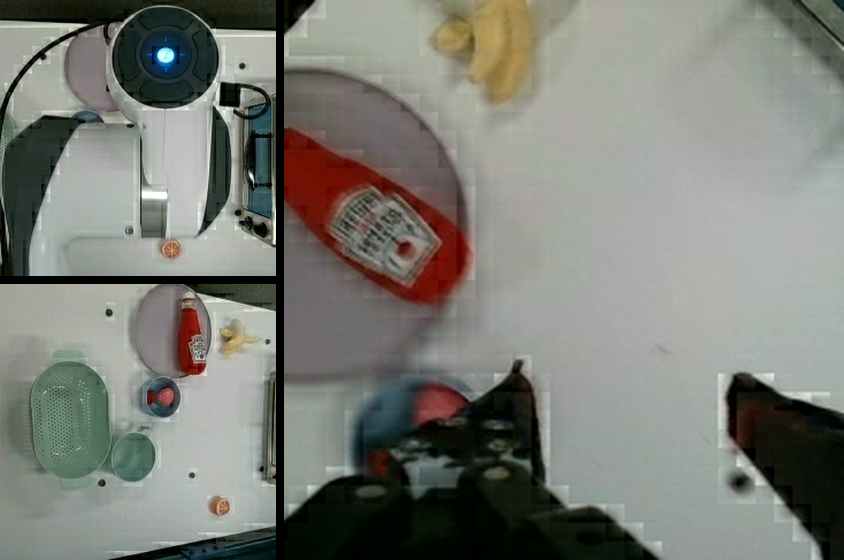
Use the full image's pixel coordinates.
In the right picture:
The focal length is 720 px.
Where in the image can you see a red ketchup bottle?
[353,215]

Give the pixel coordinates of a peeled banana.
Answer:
[497, 41]

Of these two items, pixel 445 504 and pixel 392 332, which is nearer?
pixel 445 504

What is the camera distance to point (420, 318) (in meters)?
0.56

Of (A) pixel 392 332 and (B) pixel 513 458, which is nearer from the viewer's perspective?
(B) pixel 513 458

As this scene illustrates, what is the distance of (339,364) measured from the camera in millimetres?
555

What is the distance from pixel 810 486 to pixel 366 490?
89 millimetres

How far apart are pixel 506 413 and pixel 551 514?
5.6cm

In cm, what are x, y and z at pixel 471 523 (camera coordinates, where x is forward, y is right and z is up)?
(10.1, -1.3, -3.4)

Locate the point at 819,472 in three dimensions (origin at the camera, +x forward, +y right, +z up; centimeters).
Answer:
(14.4, 4.9, -3.7)

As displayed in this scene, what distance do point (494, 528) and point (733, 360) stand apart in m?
0.53

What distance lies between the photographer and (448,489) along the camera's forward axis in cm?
11.4

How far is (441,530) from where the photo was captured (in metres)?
0.10

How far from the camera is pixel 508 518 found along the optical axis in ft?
0.30

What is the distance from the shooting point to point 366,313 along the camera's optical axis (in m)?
0.56

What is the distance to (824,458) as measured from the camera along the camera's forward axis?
0.462ft

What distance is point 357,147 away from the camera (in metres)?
0.55

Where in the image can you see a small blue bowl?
[397, 409]

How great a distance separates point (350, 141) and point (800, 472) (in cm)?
47.7
